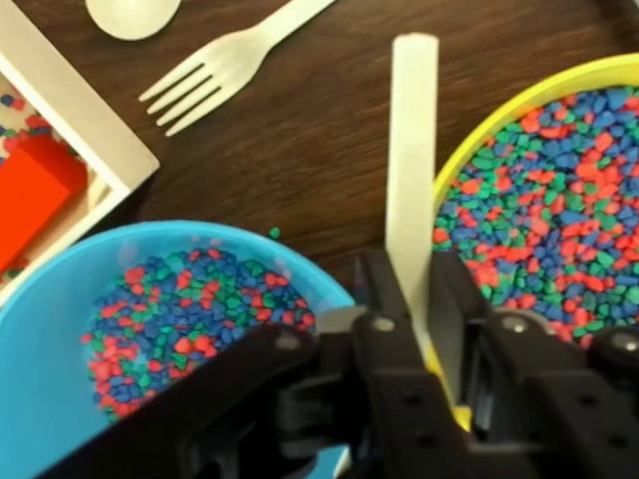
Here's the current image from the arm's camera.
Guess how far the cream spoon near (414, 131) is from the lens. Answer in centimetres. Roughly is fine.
17 centimetres

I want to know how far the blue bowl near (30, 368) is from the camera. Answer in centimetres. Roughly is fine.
29 centimetres

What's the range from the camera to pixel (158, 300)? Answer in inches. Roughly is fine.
13 inches

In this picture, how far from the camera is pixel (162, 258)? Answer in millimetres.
316 millimetres

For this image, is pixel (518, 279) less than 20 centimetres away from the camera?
no

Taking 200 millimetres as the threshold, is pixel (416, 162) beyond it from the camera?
no

